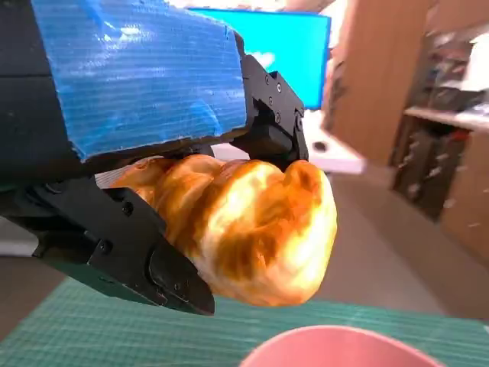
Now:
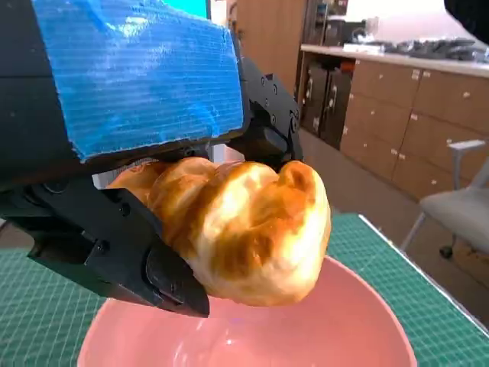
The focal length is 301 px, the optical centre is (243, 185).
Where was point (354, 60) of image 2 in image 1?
[467, 130]
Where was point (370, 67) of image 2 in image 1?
[486, 141]
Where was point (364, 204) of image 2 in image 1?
[466, 295]
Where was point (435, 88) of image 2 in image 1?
out of view
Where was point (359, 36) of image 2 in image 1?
[476, 106]
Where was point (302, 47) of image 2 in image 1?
[406, 110]
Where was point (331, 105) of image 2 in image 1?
[433, 175]
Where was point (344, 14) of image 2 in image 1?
[459, 81]
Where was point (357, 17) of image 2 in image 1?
[474, 86]
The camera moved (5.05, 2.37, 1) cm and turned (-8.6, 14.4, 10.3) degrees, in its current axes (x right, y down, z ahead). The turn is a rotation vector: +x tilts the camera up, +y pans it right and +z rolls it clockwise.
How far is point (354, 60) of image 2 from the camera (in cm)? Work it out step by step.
In image 1: (467, 130)
Lens distortion: small
Corrected for the turn = (467, 130) rotated by (8.6, -14.4, -10.3) degrees = (358, 63)
Shift in x = 358 - 354 = 4 px, too small to triangulate
Depth ≈ 252.2 cm
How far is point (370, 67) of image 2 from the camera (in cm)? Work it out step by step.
In image 1: (486, 141)
Lens distortion: small
Corrected for the turn = (486, 141) rotated by (8.6, -14.4, -10.3) degrees = (374, 71)
Shift in x = 374 - 370 = 4 px, too small to triangulate
Depth ≈ 224.2 cm
